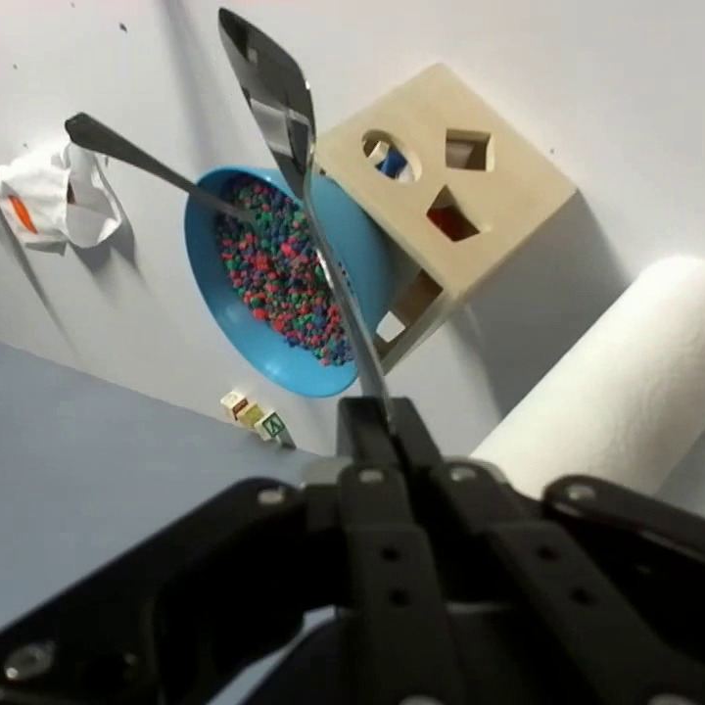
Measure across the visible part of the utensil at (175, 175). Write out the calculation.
Real span ≈ 13.8 cm
Opposite edges: (66, 121), (248, 212)
Span in the image = √((248 - 66)² + (212 - 121)²) = 203 px
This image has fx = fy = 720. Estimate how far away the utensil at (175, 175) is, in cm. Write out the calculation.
Depth = focal length · real span / span in the image = 720 · 13.8 / 203 = 48.9 cm
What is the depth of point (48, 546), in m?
1.184
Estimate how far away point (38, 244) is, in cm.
119.4
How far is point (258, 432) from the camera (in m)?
1.185
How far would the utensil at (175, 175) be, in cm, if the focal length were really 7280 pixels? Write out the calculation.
Depth = focal length · real span / span in the image = 7280 · 13.8 / 203 = 494.9 cm
